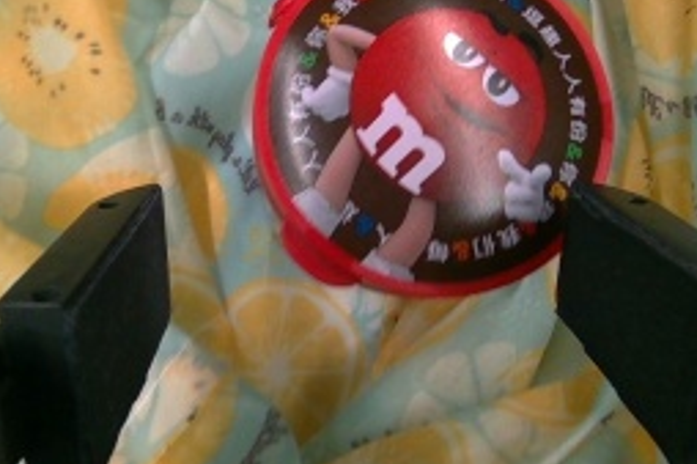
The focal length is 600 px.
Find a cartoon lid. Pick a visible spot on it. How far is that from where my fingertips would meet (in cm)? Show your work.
Where the fingertips would meet: pixel (361, 212), depth ~ 11.2 cm
Cartoon lid: pixel (434, 119), depth ~ 10.2 cm
Ahead = object depth - fingertip depth = 10.2 - 11.2 = -1.0 cm
Right of the fingertips ~ 1.2 cm
Down from the fingertips ~ -1.6 cm
Total distance = sqrt(ahead**2 + right**2 + down**2) = sqrt((-1.0)**2 + 1.2**2 + (-1.6)**2) = 2.2 cm
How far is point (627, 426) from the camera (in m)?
0.132
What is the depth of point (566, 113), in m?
0.105
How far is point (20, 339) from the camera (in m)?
0.064
